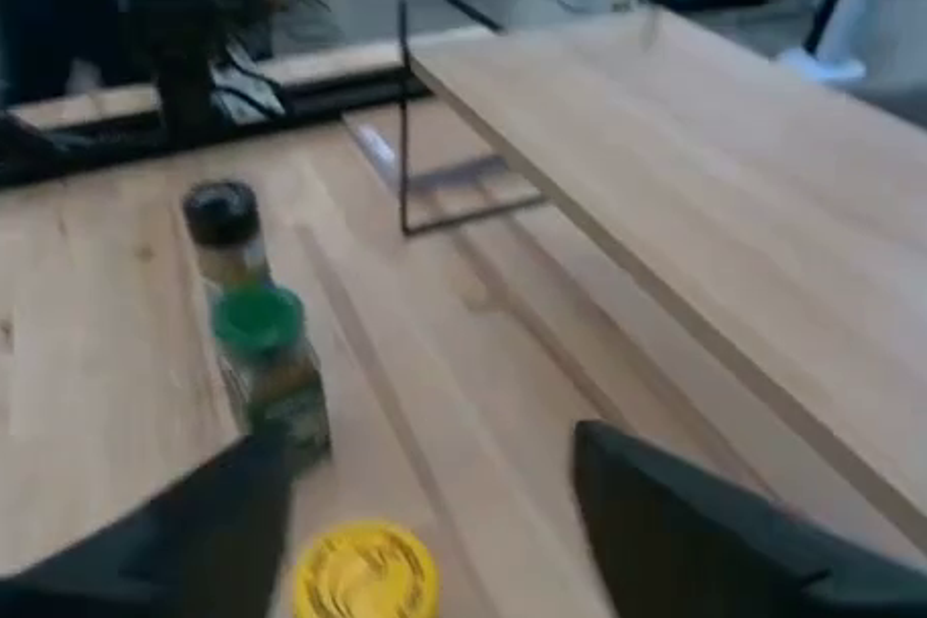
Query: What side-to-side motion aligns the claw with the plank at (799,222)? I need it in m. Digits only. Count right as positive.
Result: 0.170
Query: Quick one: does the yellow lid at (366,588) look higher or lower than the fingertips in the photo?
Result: lower
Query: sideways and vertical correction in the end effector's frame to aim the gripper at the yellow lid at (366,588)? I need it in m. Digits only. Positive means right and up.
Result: [-0.013, -0.093]
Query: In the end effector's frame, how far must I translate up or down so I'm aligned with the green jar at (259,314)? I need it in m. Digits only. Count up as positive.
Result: -0.043
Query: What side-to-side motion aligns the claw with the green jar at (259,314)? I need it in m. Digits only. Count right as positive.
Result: -0.066
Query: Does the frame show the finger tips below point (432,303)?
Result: yes
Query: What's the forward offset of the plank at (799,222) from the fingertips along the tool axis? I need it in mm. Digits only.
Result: 184
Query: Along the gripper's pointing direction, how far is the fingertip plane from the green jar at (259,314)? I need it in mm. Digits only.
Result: 202
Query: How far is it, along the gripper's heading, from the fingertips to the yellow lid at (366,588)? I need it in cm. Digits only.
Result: 7.5
